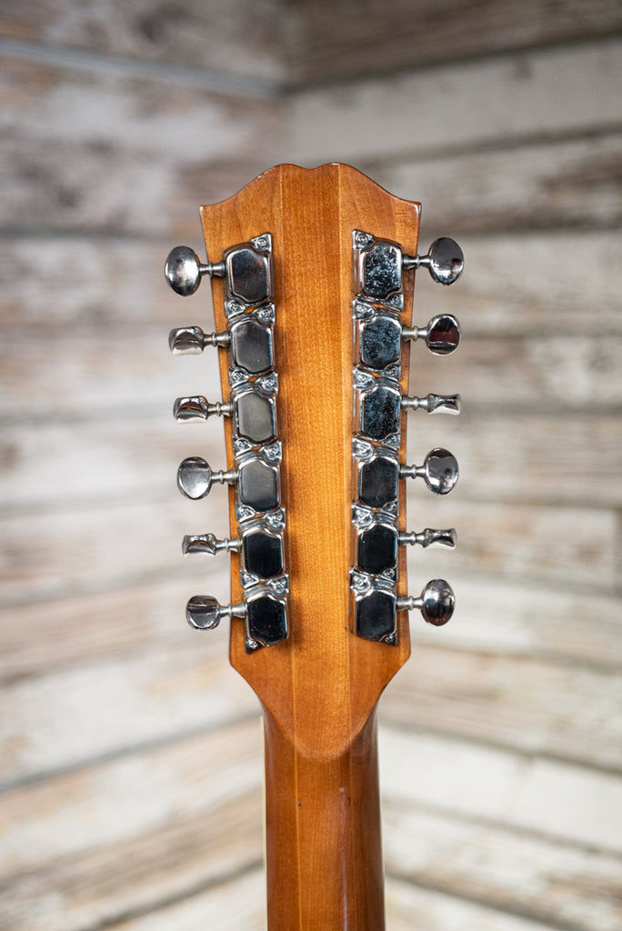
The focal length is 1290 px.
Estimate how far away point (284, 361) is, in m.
0.505
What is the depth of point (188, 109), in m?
0.761
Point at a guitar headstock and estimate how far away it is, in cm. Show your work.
Location: (315, 434)
Opposite edges: (310, 173), (328, 750)
Size in pixels = √((328 - 310)² + (750 - 173)²) = 577 px
Physical size ≈ 22.6 cm
Depth = focal length × physical size / size in pixels = 1290 × 22.6 / 577 = 50.5 cm
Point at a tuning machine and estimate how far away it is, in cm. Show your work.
Location: (253, 614)
Opposite edges: (186, 609), (286, 620)
Size in pixels = √((286 - 186)² + (620 - 609)²) = 101 px
Physical size ≈ 4.0 cm
Depth = focal length × physical size / size in pixels = 1290 × 4.0 / 101 = 51.1 cm
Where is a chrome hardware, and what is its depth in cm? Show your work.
Location: (248, 547)
Opposite edges: (183, 540), (284, 555)
Size in pixels = √((284 - 183)² + (555 - 540)²) = 102 px
Physical size ≈ 4.1 cm
Depth = focal length × physical size / size in pixels = 1290 × 4.1 / 102 = 51.9 cm
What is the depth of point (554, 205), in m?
0.719
